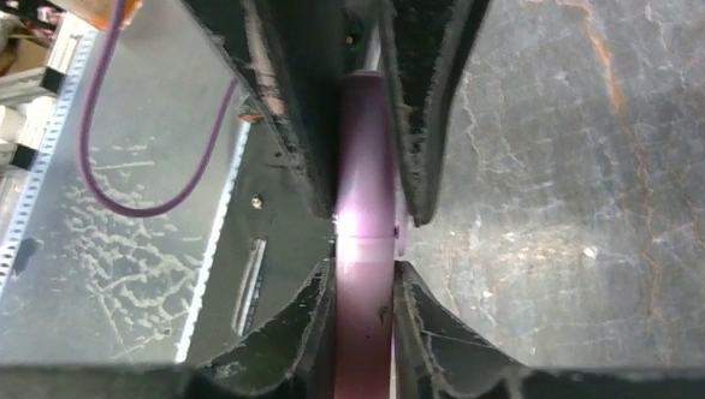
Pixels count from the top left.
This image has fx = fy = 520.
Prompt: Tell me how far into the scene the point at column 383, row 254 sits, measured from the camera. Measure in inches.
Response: ~5 inches.

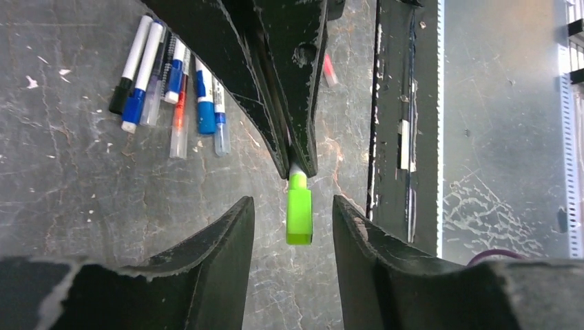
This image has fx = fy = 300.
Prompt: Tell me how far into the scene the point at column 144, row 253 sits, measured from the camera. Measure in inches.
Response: ~11 inches.

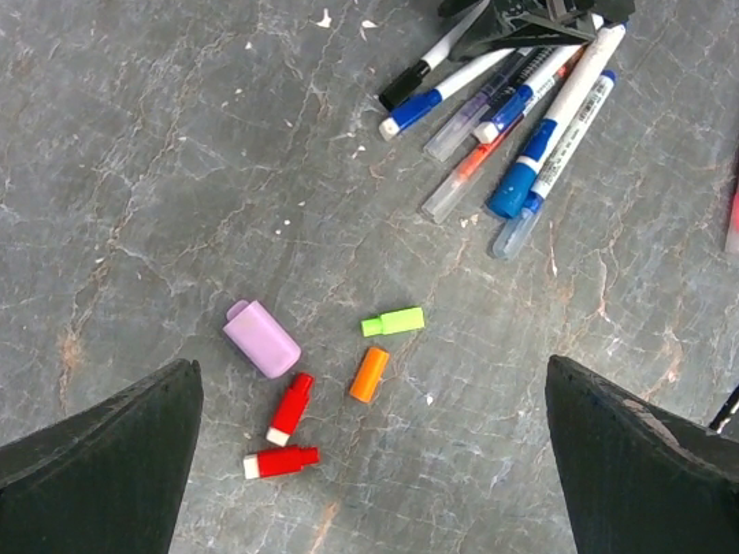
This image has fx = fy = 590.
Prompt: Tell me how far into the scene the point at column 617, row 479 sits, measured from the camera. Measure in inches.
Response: ~4 inches.

